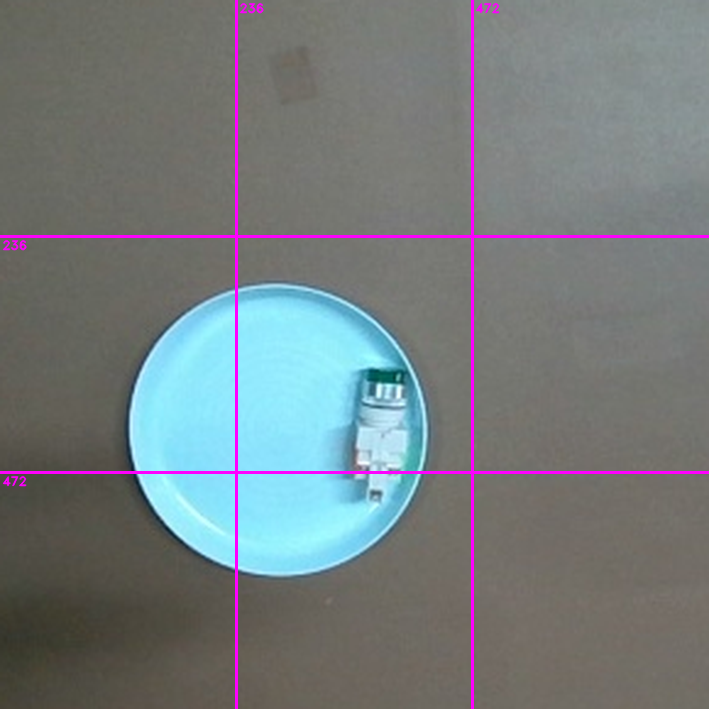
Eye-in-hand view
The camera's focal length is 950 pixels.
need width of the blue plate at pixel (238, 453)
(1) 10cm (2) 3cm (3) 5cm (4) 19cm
4
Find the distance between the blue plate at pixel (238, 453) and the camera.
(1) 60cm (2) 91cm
1
